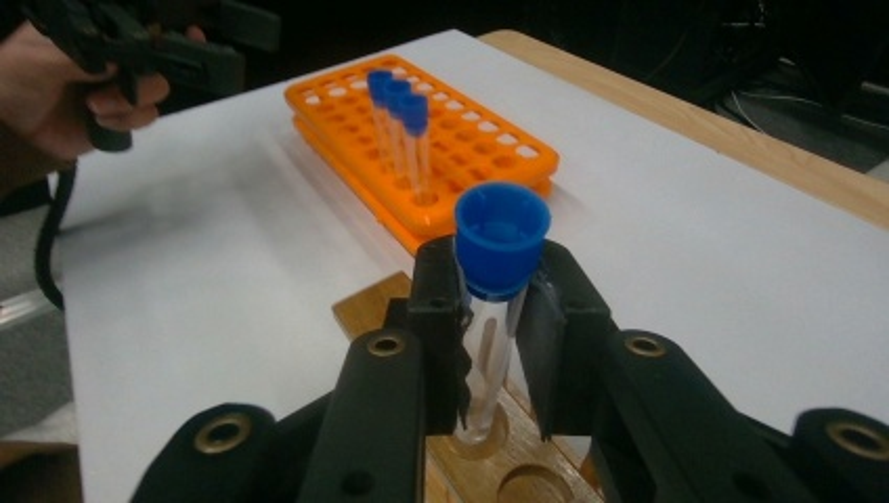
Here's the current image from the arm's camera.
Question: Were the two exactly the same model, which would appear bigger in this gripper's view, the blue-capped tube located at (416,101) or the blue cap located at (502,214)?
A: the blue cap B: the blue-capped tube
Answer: A

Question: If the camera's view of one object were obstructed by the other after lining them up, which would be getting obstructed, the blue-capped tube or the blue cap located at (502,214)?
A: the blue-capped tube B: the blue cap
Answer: A

